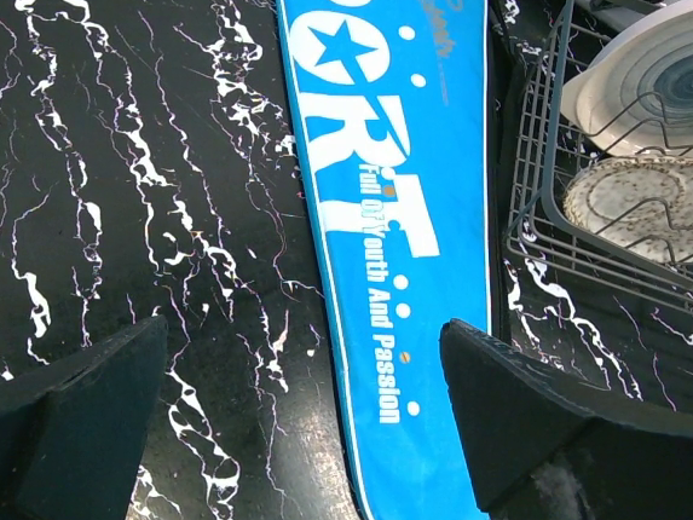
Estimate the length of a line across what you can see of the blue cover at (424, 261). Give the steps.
Real size ≈ 14.8 cm
Edges: (319, 263), (487, 261)
Size in the image = sqrt((487 - 319)^2 + (263 - 261)^2) = 168 px
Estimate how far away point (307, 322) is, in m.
0.382
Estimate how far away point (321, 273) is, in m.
0.388
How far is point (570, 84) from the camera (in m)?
0.424
